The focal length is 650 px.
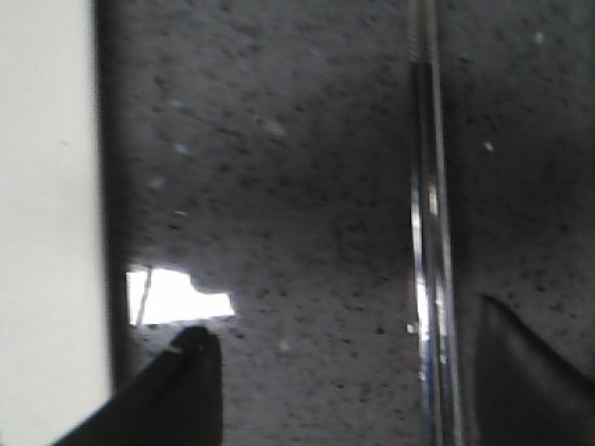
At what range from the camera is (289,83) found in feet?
0.639

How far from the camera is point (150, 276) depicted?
0.200 m

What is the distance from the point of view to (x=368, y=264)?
0.204 m

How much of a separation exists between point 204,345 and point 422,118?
0.390ft

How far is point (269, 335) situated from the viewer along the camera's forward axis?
0.673ft

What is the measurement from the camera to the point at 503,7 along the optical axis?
0.195m

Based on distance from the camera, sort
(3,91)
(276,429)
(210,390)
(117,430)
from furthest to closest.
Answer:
(276,429) > (3,91) > (210,390) > (117,430)

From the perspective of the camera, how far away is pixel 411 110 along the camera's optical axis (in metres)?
0.197

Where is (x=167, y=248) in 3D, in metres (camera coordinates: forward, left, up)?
(0.200, 0.039, -0.008)

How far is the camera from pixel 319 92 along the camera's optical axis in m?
0.196

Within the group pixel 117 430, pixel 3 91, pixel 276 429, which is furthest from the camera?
pixel 276 429

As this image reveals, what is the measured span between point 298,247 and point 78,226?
0.213ft

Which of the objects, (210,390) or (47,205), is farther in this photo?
(47,205)

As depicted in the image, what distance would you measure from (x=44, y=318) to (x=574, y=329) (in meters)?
0.166

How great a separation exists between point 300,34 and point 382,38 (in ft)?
0.083

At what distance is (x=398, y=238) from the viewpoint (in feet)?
0.666

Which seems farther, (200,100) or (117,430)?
(200,100)

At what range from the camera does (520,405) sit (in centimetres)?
9.3

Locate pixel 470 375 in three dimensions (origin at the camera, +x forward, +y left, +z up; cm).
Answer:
(21.1, -5.7, -5.0)

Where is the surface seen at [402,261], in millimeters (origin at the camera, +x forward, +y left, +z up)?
(204, -33, -12)

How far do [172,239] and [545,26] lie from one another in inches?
5.23

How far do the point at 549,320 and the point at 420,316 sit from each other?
0.043 metres

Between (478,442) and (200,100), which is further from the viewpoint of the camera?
(478,442)
